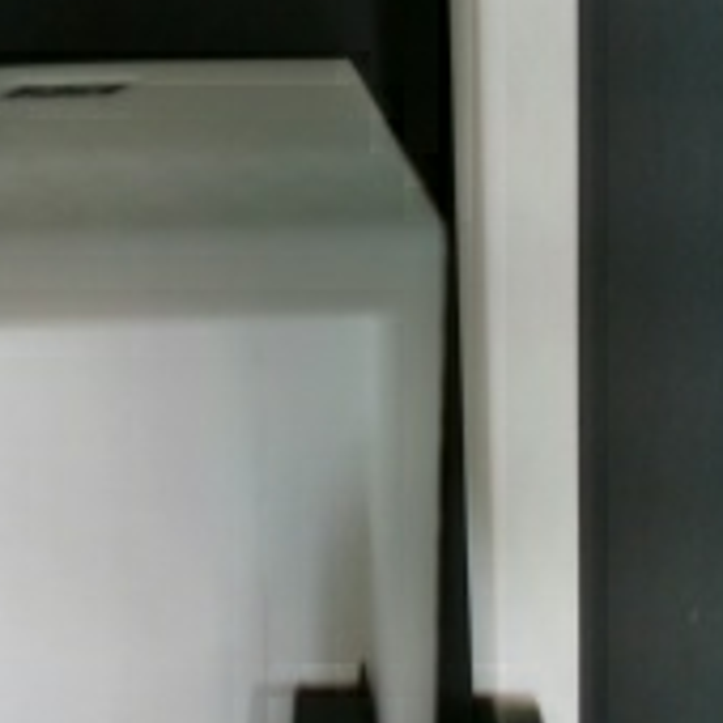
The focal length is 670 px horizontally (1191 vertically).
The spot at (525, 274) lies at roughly 5.9 inches from the camera.
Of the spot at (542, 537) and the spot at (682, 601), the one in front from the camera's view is the spot at (542, 537).
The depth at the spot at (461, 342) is 7.1 inches.
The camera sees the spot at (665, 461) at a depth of 7.6 inches.
